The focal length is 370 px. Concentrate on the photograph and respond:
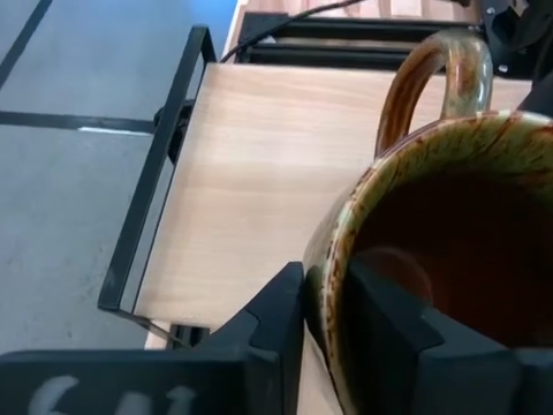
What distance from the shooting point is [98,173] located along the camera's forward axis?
1.411 meters

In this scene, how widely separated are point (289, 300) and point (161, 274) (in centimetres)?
14.8

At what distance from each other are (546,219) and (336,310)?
0.083 metres

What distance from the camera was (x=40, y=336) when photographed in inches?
45.64

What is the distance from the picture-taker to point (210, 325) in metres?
0.195

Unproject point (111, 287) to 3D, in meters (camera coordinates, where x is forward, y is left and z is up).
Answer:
(0.176, 0.077, -0.038)

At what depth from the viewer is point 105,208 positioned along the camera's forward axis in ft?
4.403

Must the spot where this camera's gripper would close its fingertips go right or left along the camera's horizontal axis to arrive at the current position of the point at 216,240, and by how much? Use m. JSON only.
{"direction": "left", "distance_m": 0.048}

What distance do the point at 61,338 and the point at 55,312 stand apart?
0.086m

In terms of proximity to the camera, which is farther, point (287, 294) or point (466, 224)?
point (466, 224)

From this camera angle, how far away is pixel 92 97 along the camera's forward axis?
1584 millimetres

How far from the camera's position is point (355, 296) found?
8.7 centimetres

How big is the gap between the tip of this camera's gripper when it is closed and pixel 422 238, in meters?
0.058

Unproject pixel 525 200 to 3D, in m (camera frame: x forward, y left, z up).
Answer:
(0.118, -0.081, 0.002)

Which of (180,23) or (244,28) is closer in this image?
(244,28)

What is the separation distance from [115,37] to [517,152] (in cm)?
198.3

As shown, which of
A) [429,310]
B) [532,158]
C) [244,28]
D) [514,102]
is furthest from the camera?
[244,28]

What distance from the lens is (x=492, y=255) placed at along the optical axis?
135mm

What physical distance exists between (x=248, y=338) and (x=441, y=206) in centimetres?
10.0

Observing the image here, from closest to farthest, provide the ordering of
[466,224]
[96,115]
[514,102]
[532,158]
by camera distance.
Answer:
1. [532,158]
2. [466,224]
3. [514,102]
4. [96,115]

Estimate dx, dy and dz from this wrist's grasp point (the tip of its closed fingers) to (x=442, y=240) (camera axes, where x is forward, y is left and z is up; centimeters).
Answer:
(3.4, -5.2, 0.7)

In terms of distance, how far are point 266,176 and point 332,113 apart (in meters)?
0.065

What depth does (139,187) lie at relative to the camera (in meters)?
0.199

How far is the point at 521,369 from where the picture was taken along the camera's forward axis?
3.4 centimetres

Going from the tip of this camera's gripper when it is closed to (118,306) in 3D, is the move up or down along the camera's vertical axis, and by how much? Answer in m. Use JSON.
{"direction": "down", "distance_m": 0.026}

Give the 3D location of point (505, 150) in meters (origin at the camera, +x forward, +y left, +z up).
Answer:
(0.104, -0.065, 0.016)

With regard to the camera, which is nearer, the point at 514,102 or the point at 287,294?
the point at 287,294
